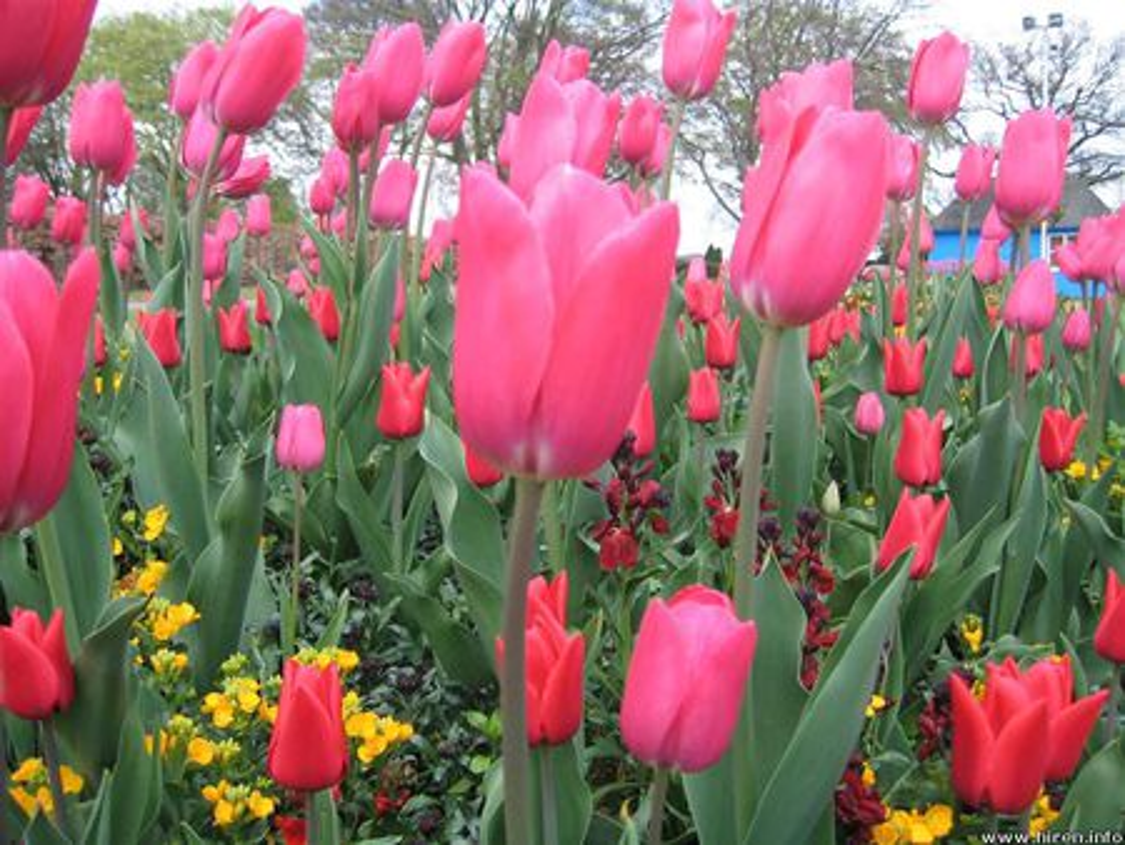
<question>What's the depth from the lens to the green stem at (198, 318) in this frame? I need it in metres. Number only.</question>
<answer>1.061</answer>
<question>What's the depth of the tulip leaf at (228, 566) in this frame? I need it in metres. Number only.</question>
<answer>0.950</answer>
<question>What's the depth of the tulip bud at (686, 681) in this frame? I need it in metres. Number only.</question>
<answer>0.672</answer>
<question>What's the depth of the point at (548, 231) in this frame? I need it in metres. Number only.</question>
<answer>0.603</answer>
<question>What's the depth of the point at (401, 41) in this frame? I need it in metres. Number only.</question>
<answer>1.224</answer>
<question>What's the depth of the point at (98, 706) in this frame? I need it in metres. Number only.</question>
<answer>0.806</answer>
